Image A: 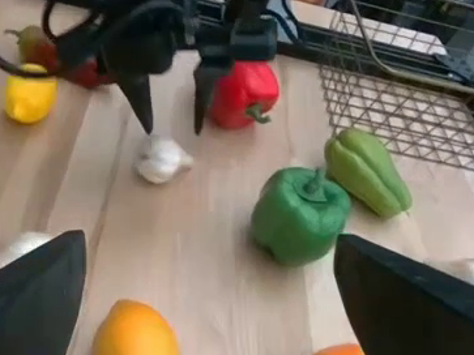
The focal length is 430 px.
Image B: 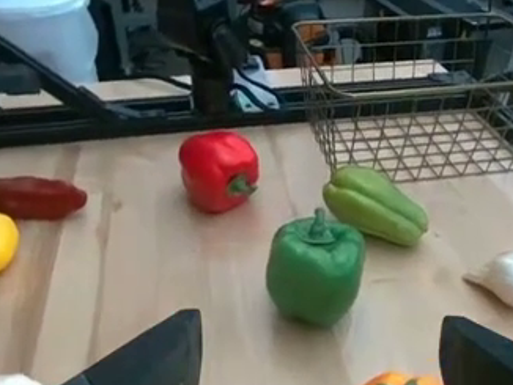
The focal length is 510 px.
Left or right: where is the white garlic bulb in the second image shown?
right
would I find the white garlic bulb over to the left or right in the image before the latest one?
left
